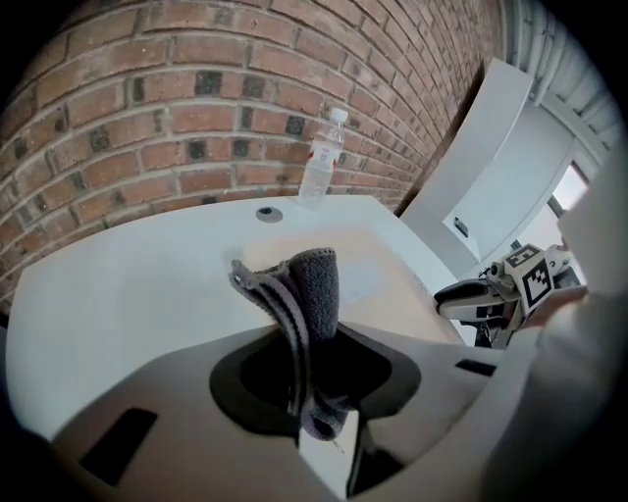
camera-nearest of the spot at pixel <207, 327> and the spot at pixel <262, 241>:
spot at pixel <207, 327>
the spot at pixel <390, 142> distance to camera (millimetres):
448
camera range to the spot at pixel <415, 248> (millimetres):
418
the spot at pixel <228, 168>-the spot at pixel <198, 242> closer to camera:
spot at pixel <198, 242>
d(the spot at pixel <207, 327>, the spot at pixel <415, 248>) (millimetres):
539
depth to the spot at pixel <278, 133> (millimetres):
262
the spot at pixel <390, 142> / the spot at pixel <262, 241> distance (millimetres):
578
